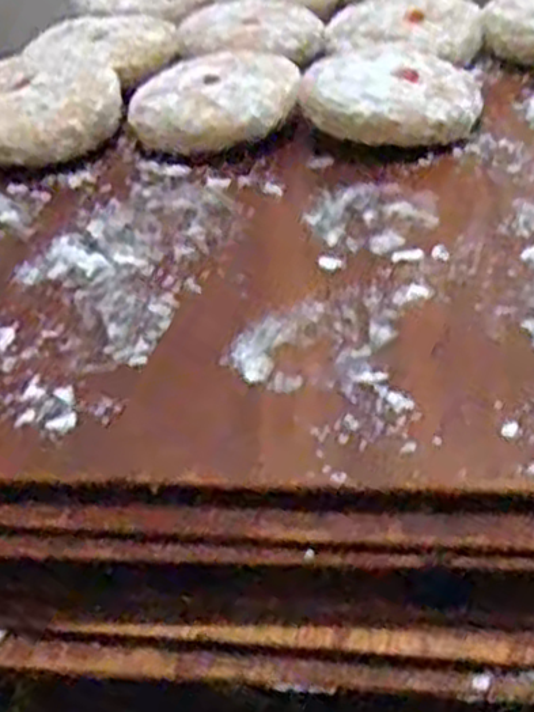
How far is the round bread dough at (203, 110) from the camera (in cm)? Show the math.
Endpoints: (127, 123), (300, 75)
Actual span: about 9.2 cm
Span in the image = sqrt((300 - 127)^2 + (123 - 75)^2) = 180 px
Focal length: about 970 px
Distance from the camera = focal length * actual span / span in the image = 970 * 9.2 / 180 = 49.6 cm
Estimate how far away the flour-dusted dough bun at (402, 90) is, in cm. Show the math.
Endpoints: (299, 91), (484, 99)
Actual span: about 9.4 cm
Span in the image = sqrt((484 - 299)^2 + (99 - 91)^2) = 185 px
Distance from the camera = focal length * actual span / span in the image = 970 * 9.4 / 185 = 49.3 cm
